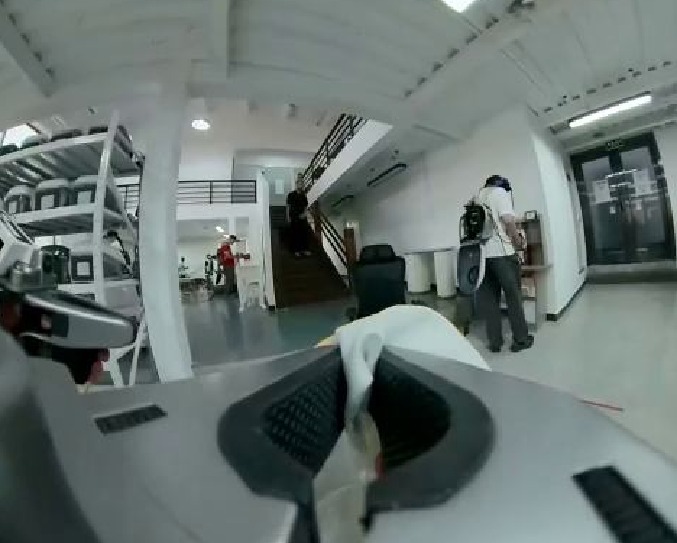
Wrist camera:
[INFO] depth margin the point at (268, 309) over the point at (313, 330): 1.2 m
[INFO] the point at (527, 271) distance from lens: 1.9 m
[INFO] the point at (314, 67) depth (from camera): 1.5 m
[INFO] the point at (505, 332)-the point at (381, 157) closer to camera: the point at (505, 332)
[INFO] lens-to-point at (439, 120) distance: 2.3 m
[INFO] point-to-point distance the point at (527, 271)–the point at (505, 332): 0.7 m
